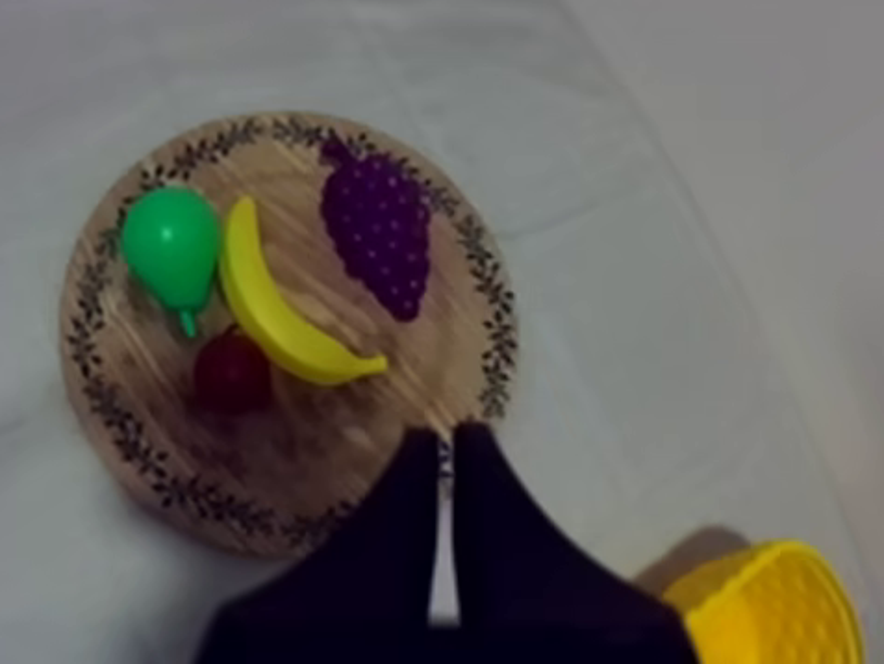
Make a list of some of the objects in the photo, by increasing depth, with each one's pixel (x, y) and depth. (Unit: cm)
1. green toy pear: [171, 240], 39.5 cm
2. red toy apple: [230, 371], 39.8 cm
3. yellow toy banana: [252, 295], 42.0 cm
4. round wooden board: [277, 483], 42.2 cm
5. purple toy grapes: [375, 216], 45.1 cm
6. yellow plastic basket: [773, 601], 48.6 cm

